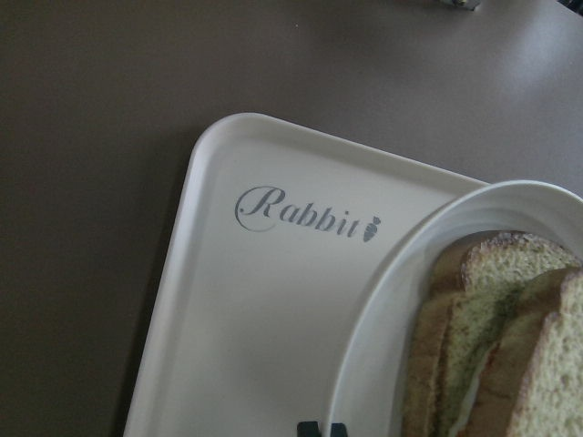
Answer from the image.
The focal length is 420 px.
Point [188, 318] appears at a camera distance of 23 centimetres.
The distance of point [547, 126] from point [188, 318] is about 30 centimetres.
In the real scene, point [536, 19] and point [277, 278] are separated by 30 centimetres, point to point.
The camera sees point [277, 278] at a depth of 25 centimetres.
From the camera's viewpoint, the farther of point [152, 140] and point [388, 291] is point [152, 140].
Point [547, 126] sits 33 centimetres from the camera.
